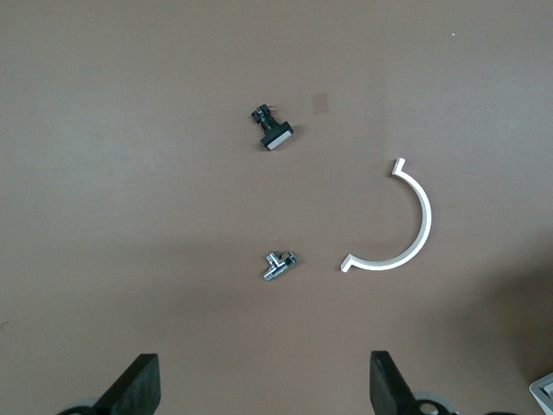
**Current distance from fingertips to the white C-shaped strip?**
42.8 cm

